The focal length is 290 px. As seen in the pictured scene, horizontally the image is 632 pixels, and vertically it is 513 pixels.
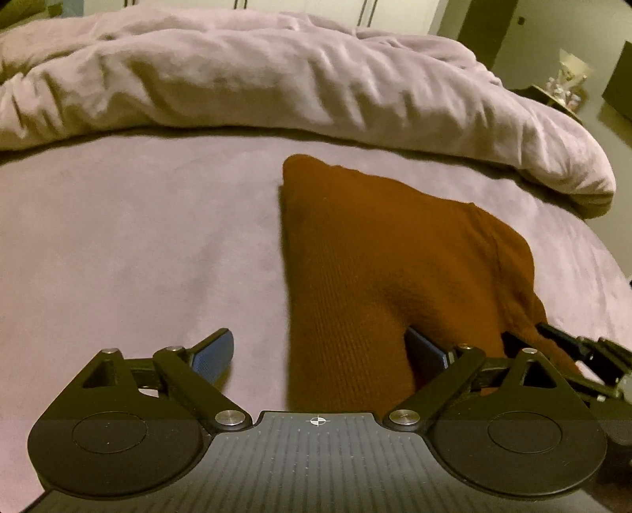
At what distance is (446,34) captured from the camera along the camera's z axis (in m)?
2.594

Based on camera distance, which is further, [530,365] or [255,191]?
[255,191]

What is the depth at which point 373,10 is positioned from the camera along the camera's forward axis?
4.431 ft

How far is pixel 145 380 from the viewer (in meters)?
0.081

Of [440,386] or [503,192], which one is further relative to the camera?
[503,192]

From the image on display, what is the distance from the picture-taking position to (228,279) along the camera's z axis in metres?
0.199

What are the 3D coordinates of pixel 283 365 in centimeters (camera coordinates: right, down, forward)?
(-2.0, 6.2, 16.6)

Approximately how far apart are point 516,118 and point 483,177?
0.113m

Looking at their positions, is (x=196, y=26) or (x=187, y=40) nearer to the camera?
(x=187, y=40)

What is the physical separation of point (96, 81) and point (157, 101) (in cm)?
10.1

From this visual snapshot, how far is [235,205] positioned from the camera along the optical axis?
249mm

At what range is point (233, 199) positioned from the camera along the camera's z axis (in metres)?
0.255

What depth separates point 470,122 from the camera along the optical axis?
1.121 ft

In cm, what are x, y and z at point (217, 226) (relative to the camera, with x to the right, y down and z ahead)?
(-8.0, -2.7, 23.0)

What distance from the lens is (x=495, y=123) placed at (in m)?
0.338

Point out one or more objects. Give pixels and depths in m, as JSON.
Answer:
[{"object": "mauve bed sheet", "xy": [130, 245], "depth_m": 0.201}, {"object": "rumpled duvet", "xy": [277, 75], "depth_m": 0.290}]

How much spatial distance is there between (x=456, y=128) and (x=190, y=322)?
0.397 m

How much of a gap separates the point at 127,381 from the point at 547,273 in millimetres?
388
